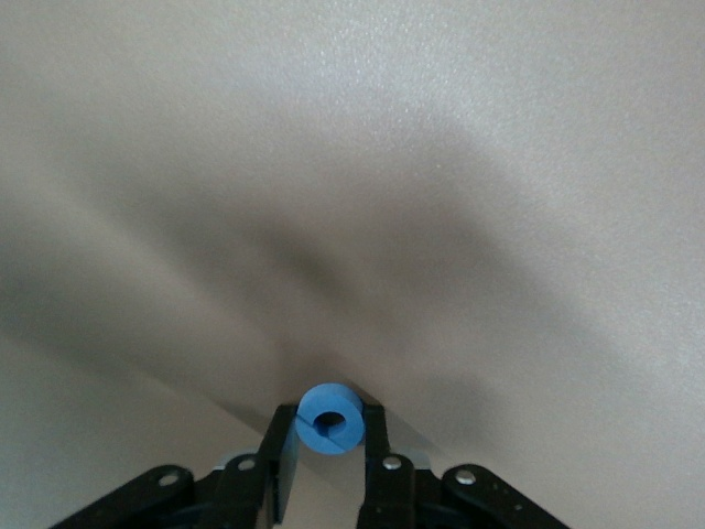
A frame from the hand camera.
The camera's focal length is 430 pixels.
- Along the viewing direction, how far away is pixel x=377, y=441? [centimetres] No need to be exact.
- ~13 centimetres
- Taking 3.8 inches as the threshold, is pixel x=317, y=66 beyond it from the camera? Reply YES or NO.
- YES
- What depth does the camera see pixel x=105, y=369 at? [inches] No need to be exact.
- ~6 inches
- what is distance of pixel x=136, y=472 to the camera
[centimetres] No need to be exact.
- ~17 centimetres
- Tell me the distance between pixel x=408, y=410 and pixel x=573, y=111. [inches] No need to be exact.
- ~4 inches
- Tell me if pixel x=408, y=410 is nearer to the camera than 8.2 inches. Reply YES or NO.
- YES
